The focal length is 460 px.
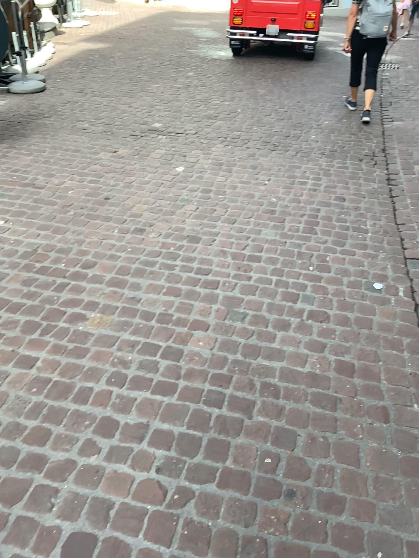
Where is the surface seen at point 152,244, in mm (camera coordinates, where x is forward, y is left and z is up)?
(2861, 345, 179)

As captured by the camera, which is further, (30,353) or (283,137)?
(283,137)

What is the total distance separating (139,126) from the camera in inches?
191

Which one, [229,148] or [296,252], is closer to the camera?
[296,252]

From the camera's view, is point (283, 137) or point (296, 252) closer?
point (296, 252)

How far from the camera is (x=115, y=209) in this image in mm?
3264

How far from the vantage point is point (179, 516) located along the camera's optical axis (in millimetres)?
1436

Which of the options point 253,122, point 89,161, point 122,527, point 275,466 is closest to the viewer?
point 122,527

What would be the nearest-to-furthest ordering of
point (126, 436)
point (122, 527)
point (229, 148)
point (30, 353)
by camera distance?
point (122, 527) < point (126, 436) < point (30, 353) < point (229, 148)

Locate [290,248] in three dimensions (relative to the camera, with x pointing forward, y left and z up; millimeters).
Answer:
(2814, -497, 149)

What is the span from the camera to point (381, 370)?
196cm

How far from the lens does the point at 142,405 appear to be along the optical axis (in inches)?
71.3

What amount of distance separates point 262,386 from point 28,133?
3897 millimetres

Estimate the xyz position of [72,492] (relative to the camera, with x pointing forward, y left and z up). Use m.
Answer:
(1.50, 0.44, -0.71)

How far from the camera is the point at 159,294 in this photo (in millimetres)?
2432

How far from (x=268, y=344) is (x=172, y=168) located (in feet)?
7.38

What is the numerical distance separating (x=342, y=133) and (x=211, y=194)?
202cm

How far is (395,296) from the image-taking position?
2.40 m

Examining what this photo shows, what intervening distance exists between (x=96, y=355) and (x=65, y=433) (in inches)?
16.4

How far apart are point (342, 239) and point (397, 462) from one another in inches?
62.3

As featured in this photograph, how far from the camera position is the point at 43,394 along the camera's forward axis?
6.08 feet

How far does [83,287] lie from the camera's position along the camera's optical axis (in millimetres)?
2477

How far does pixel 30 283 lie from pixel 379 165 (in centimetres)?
304
